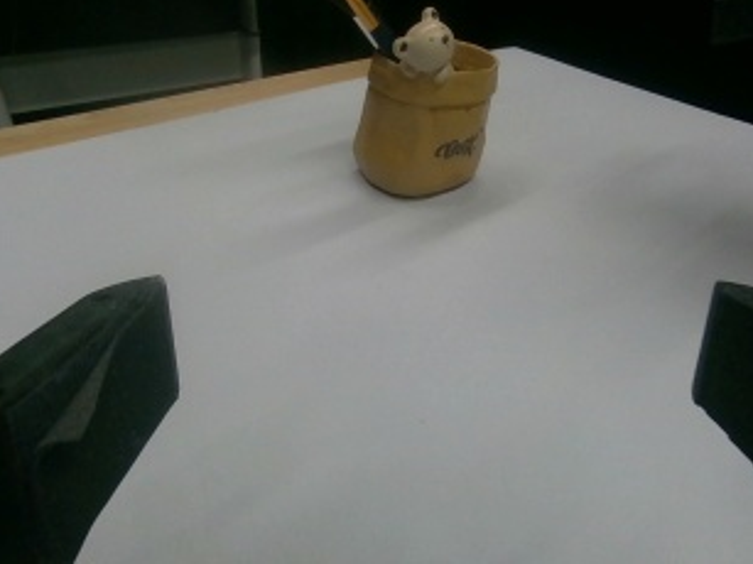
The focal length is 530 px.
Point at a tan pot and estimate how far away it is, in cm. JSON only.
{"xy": [425, 116], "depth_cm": 29.9}
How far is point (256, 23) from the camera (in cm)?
163.4
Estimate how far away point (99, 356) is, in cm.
6.6
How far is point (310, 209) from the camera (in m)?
0.315
